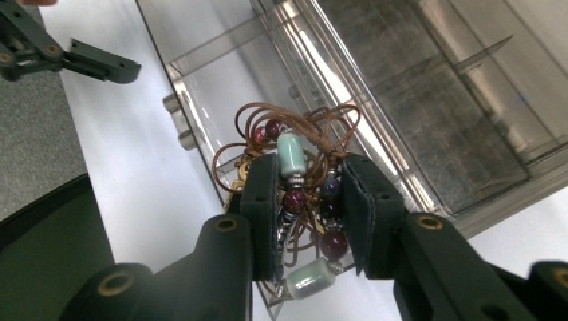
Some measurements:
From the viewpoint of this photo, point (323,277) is 0.080 m away.
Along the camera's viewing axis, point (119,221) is 0.242 m out.
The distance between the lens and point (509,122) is 0.222 m.
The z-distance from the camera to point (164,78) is 0.266 m.
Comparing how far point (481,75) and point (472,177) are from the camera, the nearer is point (472,177).
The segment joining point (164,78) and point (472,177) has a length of 0.251 m.
